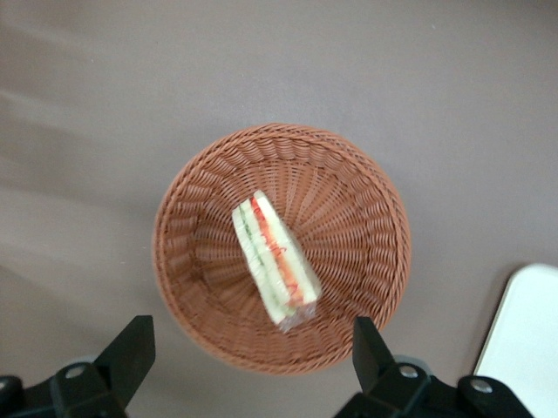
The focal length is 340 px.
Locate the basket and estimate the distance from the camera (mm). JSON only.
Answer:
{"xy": [366, 209], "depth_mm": 408}

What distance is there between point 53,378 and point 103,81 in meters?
0.404

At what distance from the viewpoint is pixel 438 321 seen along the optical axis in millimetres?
449

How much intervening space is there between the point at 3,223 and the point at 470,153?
1.983 feet

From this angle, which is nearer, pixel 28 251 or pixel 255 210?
pixel 255 210

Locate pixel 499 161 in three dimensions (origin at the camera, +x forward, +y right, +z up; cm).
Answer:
(42.0, 27.2, 6.5)

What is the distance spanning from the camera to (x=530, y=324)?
17.50 inches

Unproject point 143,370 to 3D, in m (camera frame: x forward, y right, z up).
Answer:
(0.138, -0.057, -0.065)

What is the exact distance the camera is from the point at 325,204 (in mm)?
414

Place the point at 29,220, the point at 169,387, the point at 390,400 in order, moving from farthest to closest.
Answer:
the point at 169,387, the point at 29,220, the point at 390,400

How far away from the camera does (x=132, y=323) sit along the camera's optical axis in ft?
0.452

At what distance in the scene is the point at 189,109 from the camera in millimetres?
416

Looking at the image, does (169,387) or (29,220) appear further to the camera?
(169,387)

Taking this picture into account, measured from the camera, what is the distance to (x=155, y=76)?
411mm

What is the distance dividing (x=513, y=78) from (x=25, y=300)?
0.685 meters

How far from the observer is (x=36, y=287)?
449 mm

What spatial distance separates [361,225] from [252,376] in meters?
0.256

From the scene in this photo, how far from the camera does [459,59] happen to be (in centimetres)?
40.4
